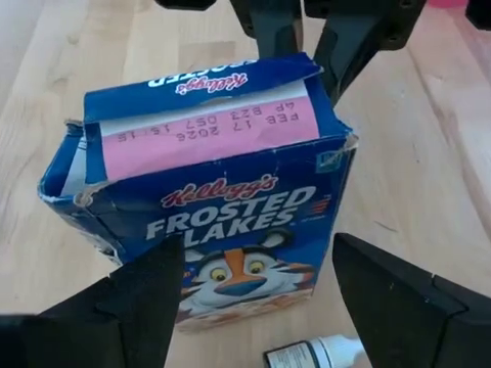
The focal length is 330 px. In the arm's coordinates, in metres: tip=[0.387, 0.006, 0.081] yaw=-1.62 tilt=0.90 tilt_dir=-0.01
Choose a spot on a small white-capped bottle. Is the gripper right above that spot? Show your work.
Small white-capped bottle: at (329, 352)
Going straight down, the gripper lands at: (257, 245)
Gap right in the image ≈ 0.033 m
Gap up in the image ≈ -0.026 m
Image right, in the arm's axes = (cos(yaw), sin(yaw)) = (cos(-1.62), sin(-1.62)) = (-0.049, -0.999)
Image up, in the arm's axes = (-sin(yaw), cos(yaw)) = (0.999, -0.049)
Move = gap right * image right + gap up * image up = 0.033 * (-0.049, -0.999) + (-0.026) * (0.999, -0.049) = (-0.028, -0.032) m
Target = tip + move = (0.387, 0.006) + (-0.028, -0.032) = (0.359, -0.026) m
Distance to move = sqrt((-0.028)^2 + (-0.032)^2) = 0.043 m
Lined up (within 0.02 m)? 0.043 >= 0.02, so no
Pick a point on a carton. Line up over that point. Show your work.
Carton: at (205, 154)
Going straight down, the gripper lands at: (257, 245)
Gap right in the image ≈ -0.012 m
Gap up in the image ≈ 0.005 m
Image right, in the arm's axes = (cos(yaw), sin(yaw)) = (cos(-1.62), sin(-1.62)) = (-0.049, -0.999)
Image up, in the arm's axes = (-sin(yaw), cos(yaw)) = (0.999, -0.049)
Move = gap right * image right + gap up * image up = -0.012 * (-0.049, -0.999) + 0.005 * (0.999, -0.049) = (0.006, 0.012) m
Target = tip + move = (0.387, 0.006) + (0.006, 0.012) = (0.393, 0.018) m
Distance to move = sqrt(0.006^2 + 0.012^2) = 0.013 m
Lined up before the move (within 0.02 m)? 0.013 < 0.02, so yes
